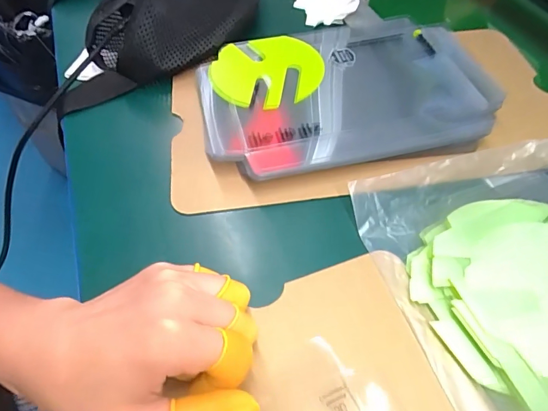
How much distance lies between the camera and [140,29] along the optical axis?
1.175 ft

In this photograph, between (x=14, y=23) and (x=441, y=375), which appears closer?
(x=441, y=375)

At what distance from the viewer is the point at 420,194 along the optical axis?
29.0 centimetres

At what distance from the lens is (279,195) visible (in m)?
0.297

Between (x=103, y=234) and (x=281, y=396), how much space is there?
0.562 feet

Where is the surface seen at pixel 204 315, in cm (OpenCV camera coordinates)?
(-3.4, 5.4, 19.8)

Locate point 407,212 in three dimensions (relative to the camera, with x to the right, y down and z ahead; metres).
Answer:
(0.095, 0.005, 0.287)

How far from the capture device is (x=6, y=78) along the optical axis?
0.825 meters

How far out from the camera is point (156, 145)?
344 mm

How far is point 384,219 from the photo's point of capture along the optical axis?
0.283 metres

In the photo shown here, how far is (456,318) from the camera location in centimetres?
23.3

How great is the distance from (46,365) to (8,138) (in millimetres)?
1773

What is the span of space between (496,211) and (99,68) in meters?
0.359

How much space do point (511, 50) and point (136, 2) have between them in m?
0.360

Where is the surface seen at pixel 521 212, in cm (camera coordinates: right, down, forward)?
(16.2, 0.4, 26.4)

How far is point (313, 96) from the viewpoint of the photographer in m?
0.334

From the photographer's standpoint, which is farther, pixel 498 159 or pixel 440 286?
pixel 498 159

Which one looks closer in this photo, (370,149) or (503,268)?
(503,268)

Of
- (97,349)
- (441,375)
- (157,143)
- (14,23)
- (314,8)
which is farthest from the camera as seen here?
(14,23)

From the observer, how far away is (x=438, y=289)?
24.2 cm

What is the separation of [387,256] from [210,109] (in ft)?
0.610

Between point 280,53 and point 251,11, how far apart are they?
0.077 metres

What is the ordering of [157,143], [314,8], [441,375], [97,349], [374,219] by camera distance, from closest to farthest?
[97,349] < [441,375] < [374,219] < [157,143] < [314,8]
